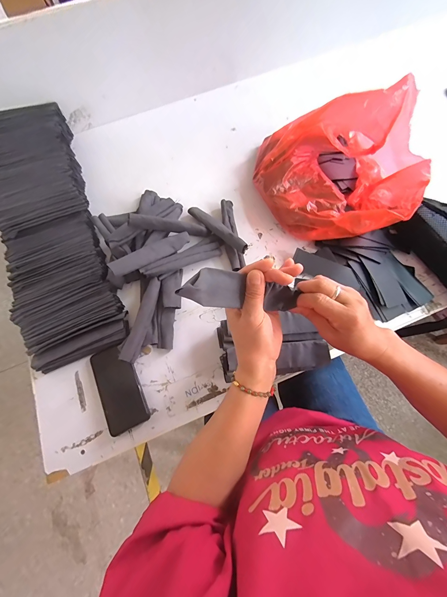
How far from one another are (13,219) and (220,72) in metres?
0.746

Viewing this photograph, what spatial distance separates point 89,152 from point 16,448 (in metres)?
1.376

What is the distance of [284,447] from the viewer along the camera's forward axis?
33.2 centimetres

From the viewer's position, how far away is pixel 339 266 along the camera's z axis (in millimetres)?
577

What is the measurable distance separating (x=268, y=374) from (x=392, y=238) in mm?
517

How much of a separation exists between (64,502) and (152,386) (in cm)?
108.5

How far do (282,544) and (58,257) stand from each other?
617 mm

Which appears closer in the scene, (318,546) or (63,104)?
(318,546)

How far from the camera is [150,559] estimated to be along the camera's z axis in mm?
238

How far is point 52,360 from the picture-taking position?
0.503m

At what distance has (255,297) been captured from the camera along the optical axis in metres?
0.302

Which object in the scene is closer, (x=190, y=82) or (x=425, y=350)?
(x=190, y=82)

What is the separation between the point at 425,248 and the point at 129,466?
1353mm

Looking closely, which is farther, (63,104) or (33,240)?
(63,104)

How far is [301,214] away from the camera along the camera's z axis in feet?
1.830

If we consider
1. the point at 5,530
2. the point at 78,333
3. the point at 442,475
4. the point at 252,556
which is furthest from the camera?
the point at 5,530

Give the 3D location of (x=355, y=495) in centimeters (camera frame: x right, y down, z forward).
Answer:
(12.1, 18.0, 23.3)

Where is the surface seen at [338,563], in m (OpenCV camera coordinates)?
(0.083, 0.191, 0.184)

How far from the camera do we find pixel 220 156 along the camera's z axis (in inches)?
28.60

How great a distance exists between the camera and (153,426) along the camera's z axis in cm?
48.7

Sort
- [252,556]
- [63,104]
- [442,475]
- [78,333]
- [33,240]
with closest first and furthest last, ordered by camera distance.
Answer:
[252,556] → [442,475] → [78,333] → [33,240] → [63,104]

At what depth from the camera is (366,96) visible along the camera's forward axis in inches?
20.27

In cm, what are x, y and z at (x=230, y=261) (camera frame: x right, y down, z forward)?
(1.6, -8.5, 58.8)
